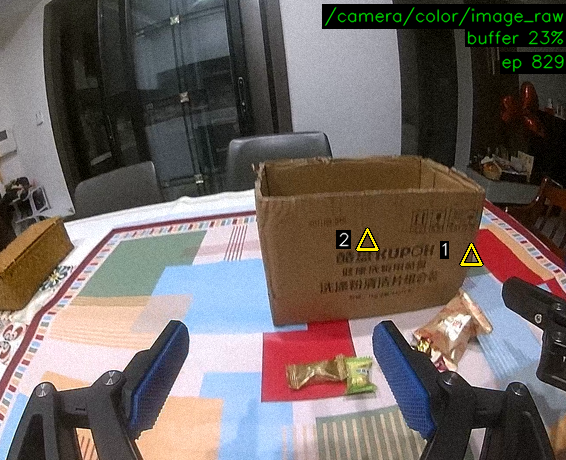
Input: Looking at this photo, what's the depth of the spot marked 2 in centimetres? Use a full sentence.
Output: Along the camera's viewing axis, the spot marked 2 is 23.3 cm out.
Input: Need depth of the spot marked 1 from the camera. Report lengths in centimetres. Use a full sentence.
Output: The spot marked 1 lies at roughly 24.3 cm from the camera.
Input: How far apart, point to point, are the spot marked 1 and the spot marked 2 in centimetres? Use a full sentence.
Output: The spot marked 1 and the spot marked 2 are 13.5 cm apart.
